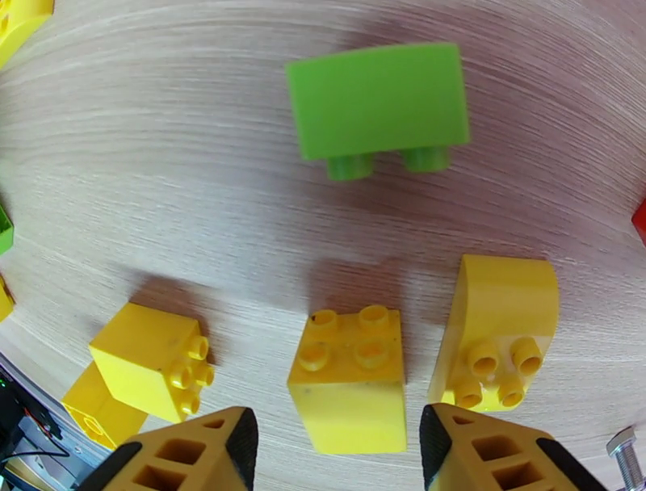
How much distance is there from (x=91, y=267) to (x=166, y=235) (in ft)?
0.177

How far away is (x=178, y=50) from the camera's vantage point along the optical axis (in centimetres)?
8.0

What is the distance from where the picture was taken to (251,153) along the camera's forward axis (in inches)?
3.65

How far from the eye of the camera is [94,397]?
12.0cm

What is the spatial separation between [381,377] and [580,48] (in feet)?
0.370

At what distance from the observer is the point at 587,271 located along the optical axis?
93 millimetres

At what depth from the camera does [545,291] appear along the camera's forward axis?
0.085 m

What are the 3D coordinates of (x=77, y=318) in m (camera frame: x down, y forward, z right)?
(0.035, 0.142, -0.140)

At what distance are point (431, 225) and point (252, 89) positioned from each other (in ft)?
0.210

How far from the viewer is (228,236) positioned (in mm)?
106

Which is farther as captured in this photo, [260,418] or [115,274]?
[260,418]

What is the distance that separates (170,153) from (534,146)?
0.110 meters

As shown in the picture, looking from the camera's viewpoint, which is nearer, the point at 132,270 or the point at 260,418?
the point at 132,270

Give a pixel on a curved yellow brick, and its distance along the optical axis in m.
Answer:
(497, 327), 0.085 m

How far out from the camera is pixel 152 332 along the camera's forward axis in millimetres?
114

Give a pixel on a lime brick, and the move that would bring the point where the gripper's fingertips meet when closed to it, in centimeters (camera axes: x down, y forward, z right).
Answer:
(378, 101), offset (-7.5, -3.6, 0.6)

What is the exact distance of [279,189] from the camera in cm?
9.7

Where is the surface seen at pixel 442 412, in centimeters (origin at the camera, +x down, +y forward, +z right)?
(4.2, 8.0, 2.9)

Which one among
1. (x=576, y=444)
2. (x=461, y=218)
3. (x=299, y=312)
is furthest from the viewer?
(x=576, y=444)
